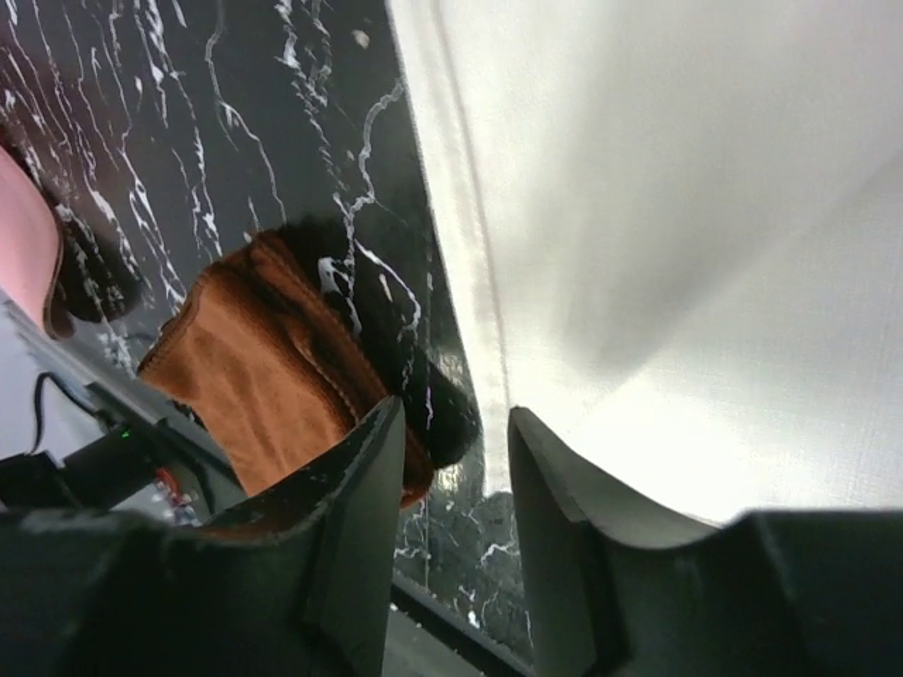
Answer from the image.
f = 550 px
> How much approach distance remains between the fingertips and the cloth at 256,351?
81 mm.
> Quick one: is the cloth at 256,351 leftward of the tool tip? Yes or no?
yes
